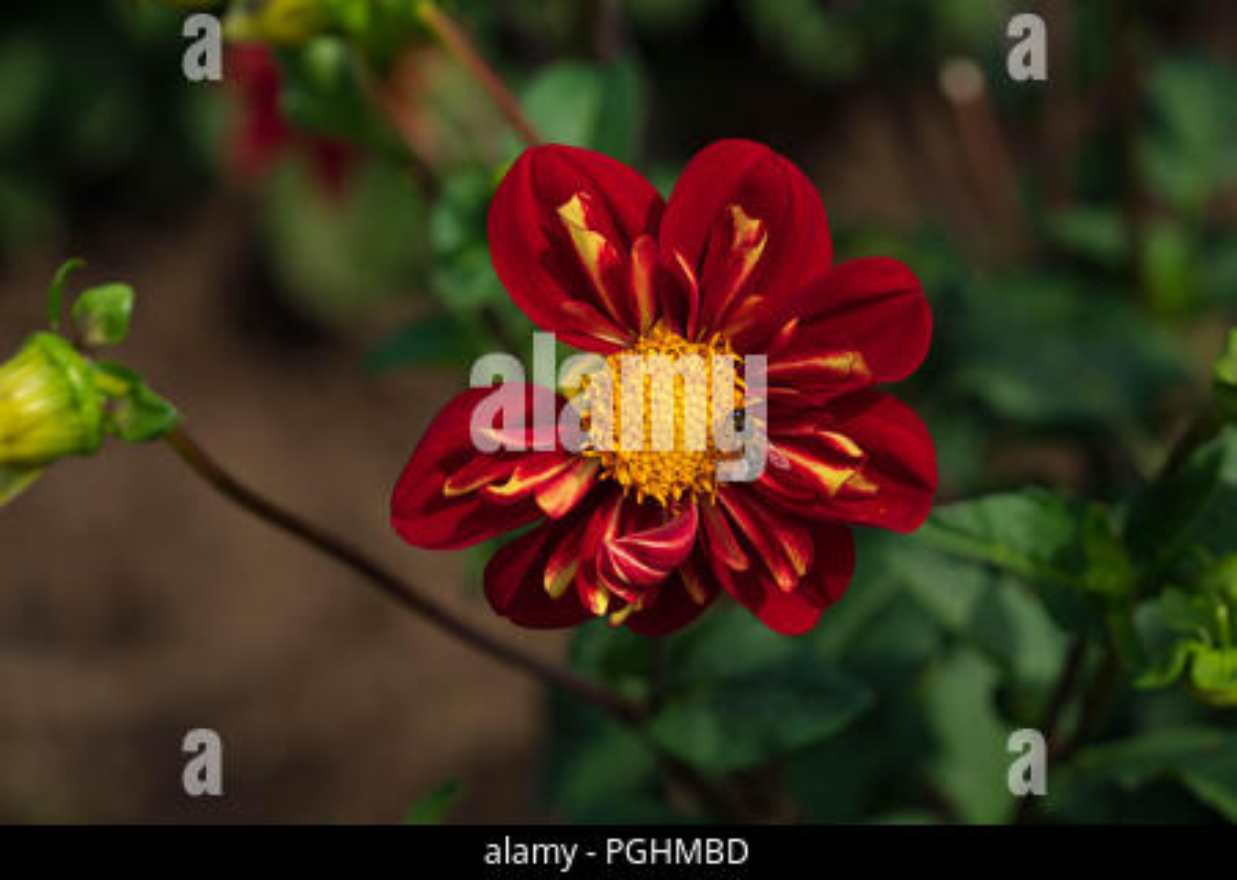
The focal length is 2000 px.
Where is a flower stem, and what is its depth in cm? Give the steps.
Pixel: (397, 584)
Edge pixels: (171, 446), (633, 721)
Apparent size = √((633 − 171)² + (721 − 446)²) = 538 px
Physical size ≈ 8.3 cm
Depth = focal length × physical size ÷ apparent size = 2000 × 8.3 ÷ 538 = 30.9 cm
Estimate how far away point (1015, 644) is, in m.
0.35
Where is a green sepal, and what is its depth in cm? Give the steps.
Pixel: (133, 405)
Edge pixels: (97, 364), (163, 435)
Apparent size = √((163 − 97)² + (435 − 364)²) = 97 px
Physical size ≈ 1.4 cm
Depth = focal length × physical size ÷ apparent size = 2000 × 1.4 ÷ 97 = 28.9 cm
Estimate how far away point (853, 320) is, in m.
0.27
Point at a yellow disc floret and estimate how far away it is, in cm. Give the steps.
Pixel: (663, 413)
Edge pixels: (630, 490), (694, 342)
Apparent size = √((694 − 630)² + (490 − 342)²) = 161 px
Physical size ≈ 2.3 cm
Depth = focal length × physical size ÷ apparent size = 2000 × 2.3 ÷ 161 = 28.6 cm
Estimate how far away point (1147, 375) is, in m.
0.45
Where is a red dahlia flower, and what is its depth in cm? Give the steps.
Pixel: (672, 312)
Edge pixels: (534, 625), (815, 191)
Apparent size = √((815 − 534)² + (625 − 191)²) = 517 px
Physical size ≈ 7.1 cm
Depth = focal length × physical size ÷ apparent size = 2000 × 7.1 ÷ 517 = 27.5 cm
